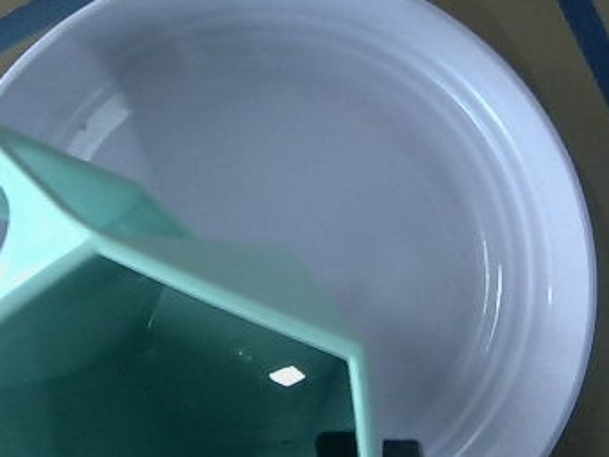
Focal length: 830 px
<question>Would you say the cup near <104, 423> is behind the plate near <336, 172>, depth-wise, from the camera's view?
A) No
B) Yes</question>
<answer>A</answer>
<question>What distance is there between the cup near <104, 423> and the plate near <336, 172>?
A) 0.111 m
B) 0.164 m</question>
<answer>A</answer>
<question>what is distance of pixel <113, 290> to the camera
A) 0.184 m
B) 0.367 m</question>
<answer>A</answer>
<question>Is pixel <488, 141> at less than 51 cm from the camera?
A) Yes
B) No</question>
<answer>A</answer>
